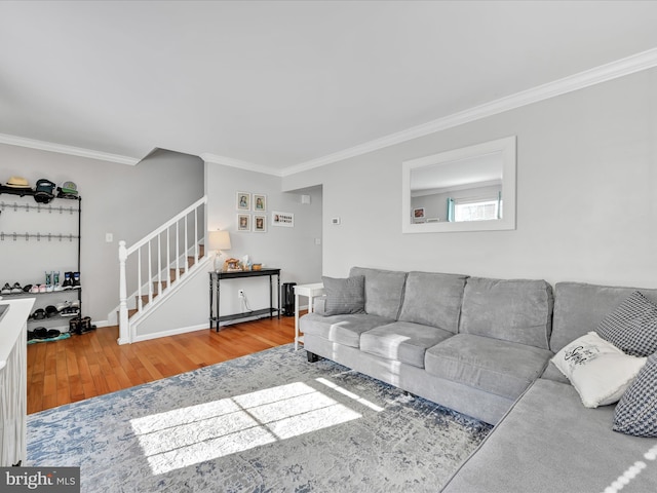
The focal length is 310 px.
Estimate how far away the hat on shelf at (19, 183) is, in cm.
357.0
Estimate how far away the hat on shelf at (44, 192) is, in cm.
371.1
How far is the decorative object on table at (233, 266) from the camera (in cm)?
439.8
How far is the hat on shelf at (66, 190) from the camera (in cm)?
390.4
